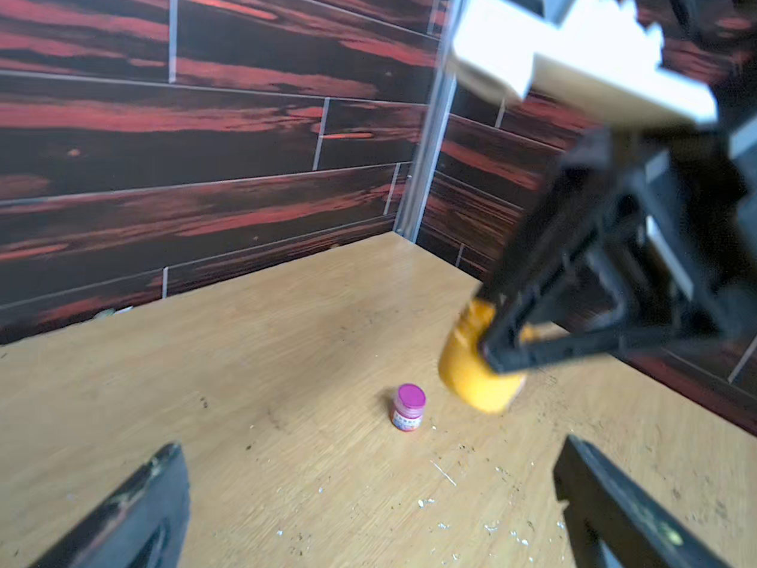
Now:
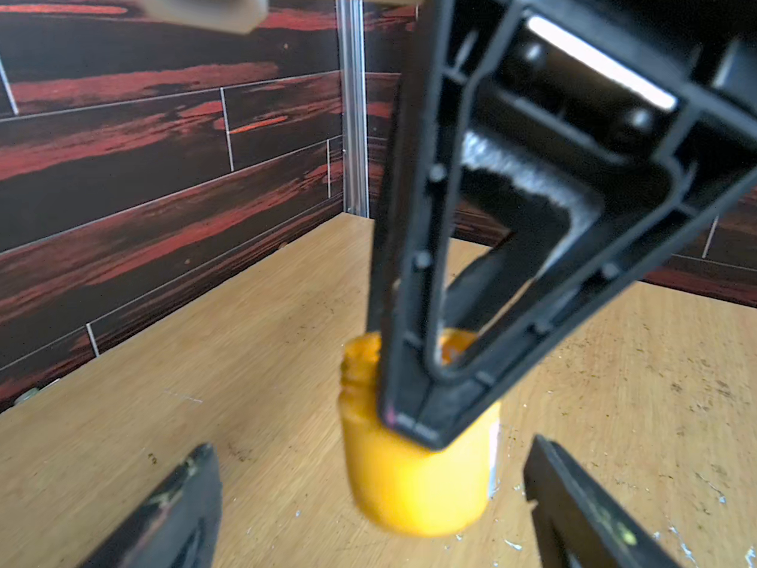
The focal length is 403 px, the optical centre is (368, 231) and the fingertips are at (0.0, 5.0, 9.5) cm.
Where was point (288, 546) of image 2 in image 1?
[310, 514]
